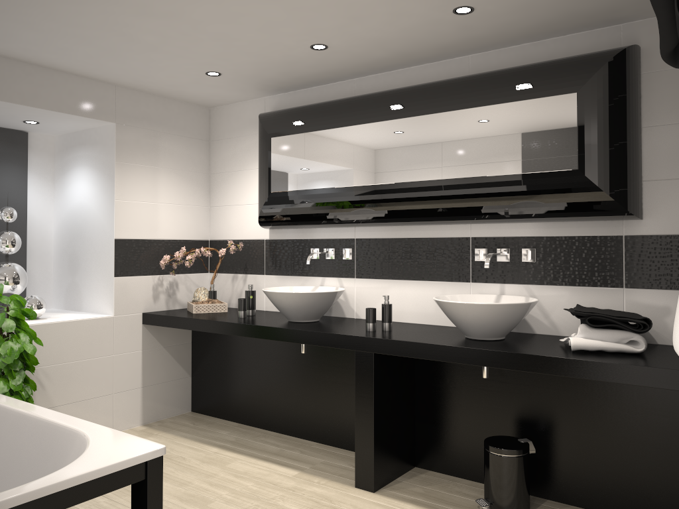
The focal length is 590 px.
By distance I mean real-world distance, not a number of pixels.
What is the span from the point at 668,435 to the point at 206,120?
3957 mm

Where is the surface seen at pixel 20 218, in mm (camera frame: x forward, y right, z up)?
(4524, -2453, 130)

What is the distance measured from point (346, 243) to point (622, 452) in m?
2.10

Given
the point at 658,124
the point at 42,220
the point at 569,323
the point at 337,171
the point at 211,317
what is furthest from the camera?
the point at 42,220

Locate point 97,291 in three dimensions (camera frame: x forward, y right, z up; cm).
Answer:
(437, -180, -42)

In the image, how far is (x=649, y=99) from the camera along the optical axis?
3.04 meters

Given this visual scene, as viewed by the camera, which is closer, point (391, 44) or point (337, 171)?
point (391, 44)

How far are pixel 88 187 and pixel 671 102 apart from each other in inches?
153

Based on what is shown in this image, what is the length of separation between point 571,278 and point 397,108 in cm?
143

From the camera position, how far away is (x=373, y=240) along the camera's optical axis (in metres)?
4.01

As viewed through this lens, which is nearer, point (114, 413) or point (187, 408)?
point (114, 413)

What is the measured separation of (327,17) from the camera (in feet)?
9.96

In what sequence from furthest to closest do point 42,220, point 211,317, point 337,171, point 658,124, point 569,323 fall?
point 42,220
point 211,317
point 337,171
point 569,323
point 658,124

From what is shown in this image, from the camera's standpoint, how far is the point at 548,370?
267 centimetres

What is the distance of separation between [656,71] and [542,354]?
1.59 m

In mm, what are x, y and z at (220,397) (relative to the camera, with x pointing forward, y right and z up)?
(4605, -933, -1271)

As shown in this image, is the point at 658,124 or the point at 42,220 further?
the point at 42,220

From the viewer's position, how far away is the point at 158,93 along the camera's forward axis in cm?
454

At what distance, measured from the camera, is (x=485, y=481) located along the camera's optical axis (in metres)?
3.01

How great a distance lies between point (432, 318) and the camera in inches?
147

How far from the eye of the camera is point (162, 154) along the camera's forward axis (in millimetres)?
4606

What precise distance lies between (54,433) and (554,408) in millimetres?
2391

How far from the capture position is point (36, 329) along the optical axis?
379 centimetres
